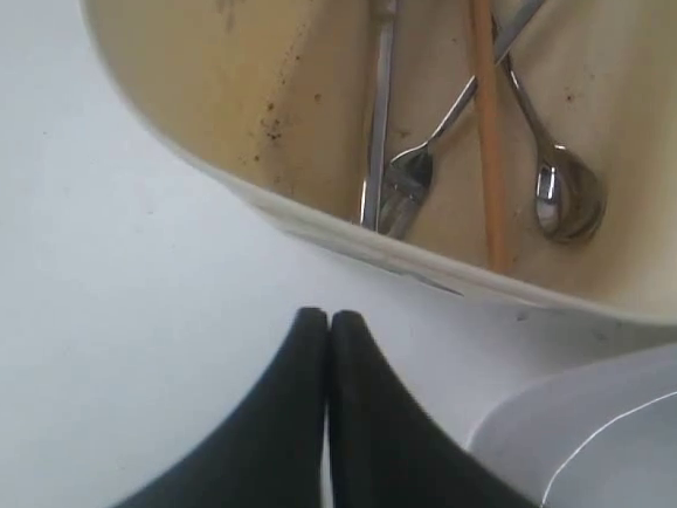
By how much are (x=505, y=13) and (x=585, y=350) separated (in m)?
0.160

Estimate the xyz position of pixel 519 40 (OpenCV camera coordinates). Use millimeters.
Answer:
(87, -103, 276)

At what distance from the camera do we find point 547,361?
25.1cm

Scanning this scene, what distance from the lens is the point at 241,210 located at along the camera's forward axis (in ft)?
0.883

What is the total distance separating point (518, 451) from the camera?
9.47 inches

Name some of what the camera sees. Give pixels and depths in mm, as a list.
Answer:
- knife (379, 102): 269 mm
- wooden chopstick (485, 112): 270 mm

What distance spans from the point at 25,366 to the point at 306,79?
180 mm

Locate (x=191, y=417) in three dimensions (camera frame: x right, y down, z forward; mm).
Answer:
(-63, 70, 251)

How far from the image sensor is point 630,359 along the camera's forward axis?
244mm

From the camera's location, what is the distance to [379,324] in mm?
256

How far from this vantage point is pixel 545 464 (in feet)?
0.785

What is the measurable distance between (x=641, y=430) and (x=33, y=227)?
281 millimetres

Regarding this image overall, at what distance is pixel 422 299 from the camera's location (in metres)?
0.258

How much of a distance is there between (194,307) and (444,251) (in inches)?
4.52

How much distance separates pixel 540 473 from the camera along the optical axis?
239 mm
